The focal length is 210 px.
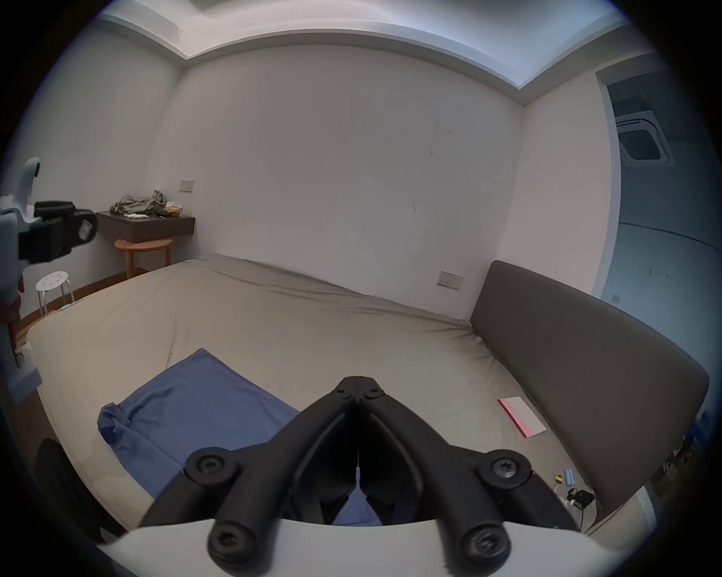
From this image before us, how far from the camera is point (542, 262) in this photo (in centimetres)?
87.2

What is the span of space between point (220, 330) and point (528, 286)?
1.382m

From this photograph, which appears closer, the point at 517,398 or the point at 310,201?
the point at 517,398

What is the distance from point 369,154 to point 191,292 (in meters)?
1.269

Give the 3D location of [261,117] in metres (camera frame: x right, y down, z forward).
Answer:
(-0.713, -1.231, 1.098)

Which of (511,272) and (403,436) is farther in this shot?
(511,272)

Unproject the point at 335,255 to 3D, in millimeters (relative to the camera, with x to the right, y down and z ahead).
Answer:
(-169, -216, 1370)

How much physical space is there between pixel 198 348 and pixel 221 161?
1433 millimetres

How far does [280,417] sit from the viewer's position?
418 millimetres

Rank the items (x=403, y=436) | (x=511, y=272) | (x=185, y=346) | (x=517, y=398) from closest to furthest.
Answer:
1. (x=403, y=436)
2. (x=185, y=346)
3. (x=517, y=398)
4. (x=511, y=272)

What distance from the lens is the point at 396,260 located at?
1.362 meters

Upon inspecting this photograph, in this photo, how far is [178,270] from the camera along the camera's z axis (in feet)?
3.050

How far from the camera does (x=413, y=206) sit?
1.261m

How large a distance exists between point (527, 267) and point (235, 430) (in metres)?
1.456

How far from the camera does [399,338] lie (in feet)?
3.166

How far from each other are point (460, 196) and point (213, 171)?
1809mm

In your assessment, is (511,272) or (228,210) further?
(228,210)

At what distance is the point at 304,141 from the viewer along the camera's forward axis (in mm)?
1160

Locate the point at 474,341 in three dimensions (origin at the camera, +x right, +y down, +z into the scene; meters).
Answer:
(0.675, 0.315, 1.135)

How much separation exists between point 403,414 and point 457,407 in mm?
691

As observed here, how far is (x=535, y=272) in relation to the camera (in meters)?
0.864

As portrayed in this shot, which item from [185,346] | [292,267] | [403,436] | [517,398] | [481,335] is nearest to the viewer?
[403,436]

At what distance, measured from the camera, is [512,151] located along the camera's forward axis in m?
1.090
